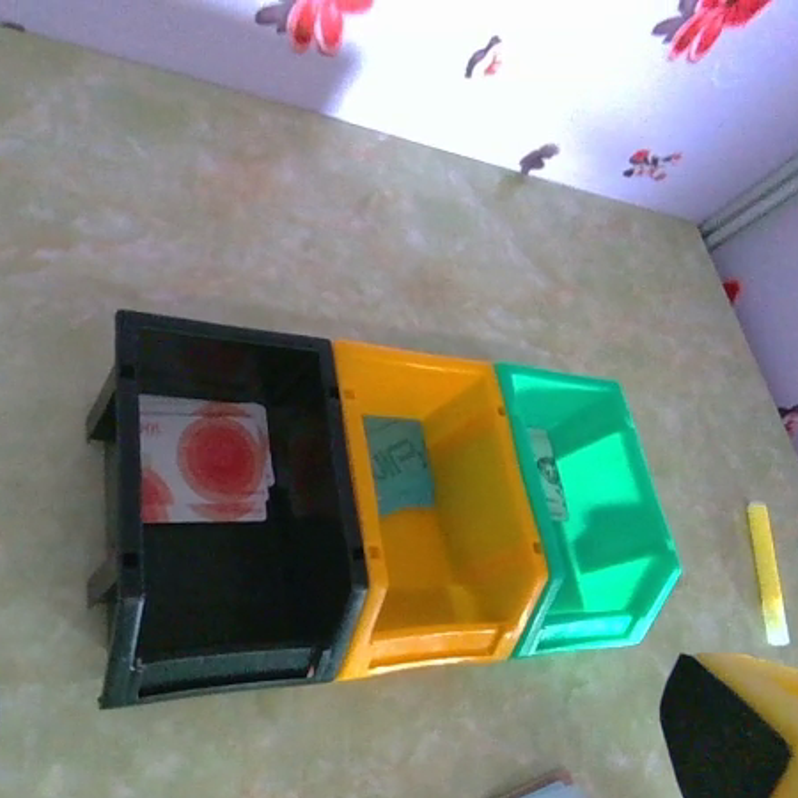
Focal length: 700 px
<question>Tell me the sideways distance I'd have to cover to line up with the red blotch @ x=201, y=461. I need it in m.</question>
<answer>0.075 metres left</answer>
<question>Determine the axial distance between the fingertips and the red blotch @ x=201, y=461. I need it in m.</question>
<answer>0.269 metres</answer>
